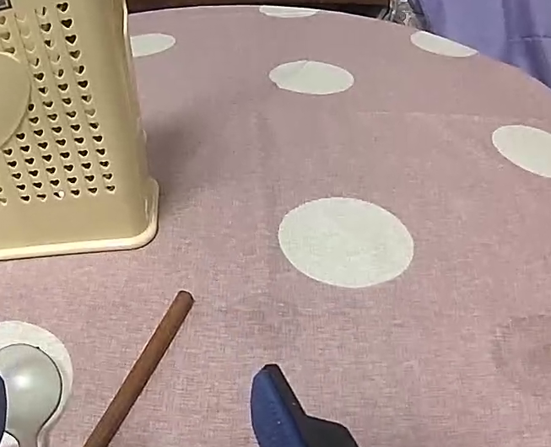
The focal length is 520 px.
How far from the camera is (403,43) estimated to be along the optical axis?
0.50m

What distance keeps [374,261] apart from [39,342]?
6.60 inches

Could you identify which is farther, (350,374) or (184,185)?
(184,185)

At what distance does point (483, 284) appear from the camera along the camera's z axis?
0.812 ft

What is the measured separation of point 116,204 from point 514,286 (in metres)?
0.21

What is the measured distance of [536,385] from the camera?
201mm

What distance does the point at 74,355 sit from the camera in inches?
8.36

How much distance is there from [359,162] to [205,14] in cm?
35.4

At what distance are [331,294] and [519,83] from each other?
323mm

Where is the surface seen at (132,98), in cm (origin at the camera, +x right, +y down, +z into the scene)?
(-6.7, -6.1, 23.7)

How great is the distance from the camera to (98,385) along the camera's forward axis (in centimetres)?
20.0

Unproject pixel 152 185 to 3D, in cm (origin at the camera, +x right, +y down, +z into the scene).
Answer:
(-7.3, -2.3, 30.1)

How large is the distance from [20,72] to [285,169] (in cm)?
17.3

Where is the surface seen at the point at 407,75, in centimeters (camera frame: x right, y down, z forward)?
(12.1, -12.7, 43.5)

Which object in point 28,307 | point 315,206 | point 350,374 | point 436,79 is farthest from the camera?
point 436,79

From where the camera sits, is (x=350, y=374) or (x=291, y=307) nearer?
(x=350, y=374)

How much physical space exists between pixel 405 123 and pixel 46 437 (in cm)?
30.8

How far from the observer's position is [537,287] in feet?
0.81

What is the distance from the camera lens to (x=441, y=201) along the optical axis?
298mm

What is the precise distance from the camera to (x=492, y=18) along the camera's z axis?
0.67 m

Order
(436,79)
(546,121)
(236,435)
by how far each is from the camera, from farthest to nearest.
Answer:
1. (436,79)
2. (546,121)
3. (236,435)

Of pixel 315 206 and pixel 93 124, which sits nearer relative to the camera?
pixel 93 124

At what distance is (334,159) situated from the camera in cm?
33.1
